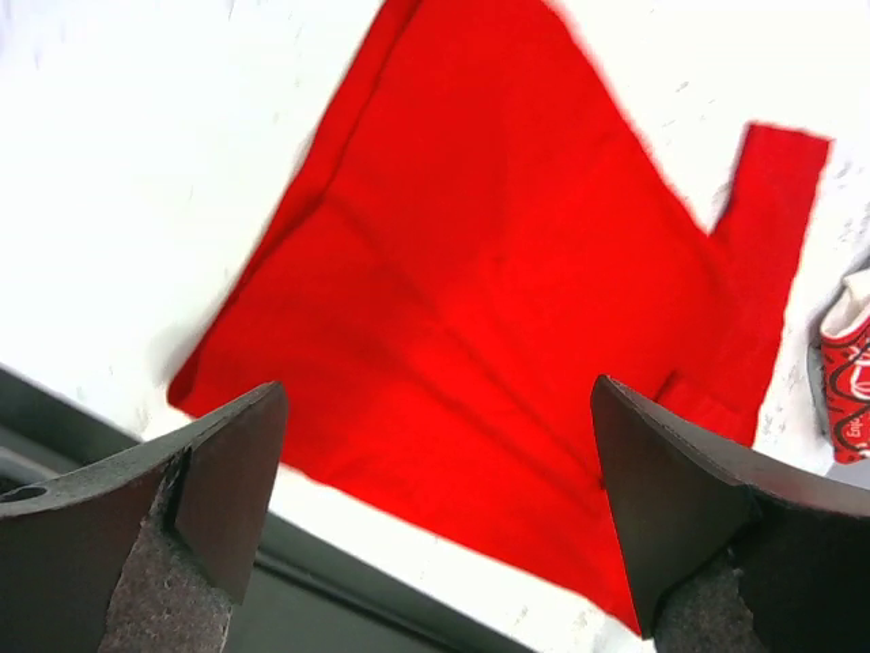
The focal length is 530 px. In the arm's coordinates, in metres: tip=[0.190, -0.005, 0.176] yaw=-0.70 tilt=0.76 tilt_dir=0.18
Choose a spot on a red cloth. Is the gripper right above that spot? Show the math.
Red cloth: at (479, 248)
Spot straight below the gripper: (276, 279)
Error right in the picture ≈ 0.135 m
Error up in the picture ≈ 0.004 m
Picture right, in the arm's axes = (cos(yaw), sin(yaw)) = (cos(-0.70), sin(-0.70)) = (0.765, -0.644)
Picture up, in the arm's axes = (-sin(yaw), cos(yaw)) = (0.644, 0.765)
Move = error right × picture right + error up × picture up = 0.135 × (0.765, -0.644) + 0.004 × (0.644, 0.765) = (0.106, -0.084) m
Target = tip + move = (0.190, -0.005) + (0.106, -0.084) = (0.296, -0.089) m
Distance to move = √(0.106² + (-0.084)²) = 0.135 m
Lined up (within 0.02 m)? 0.135 ≥ 0.02, so no
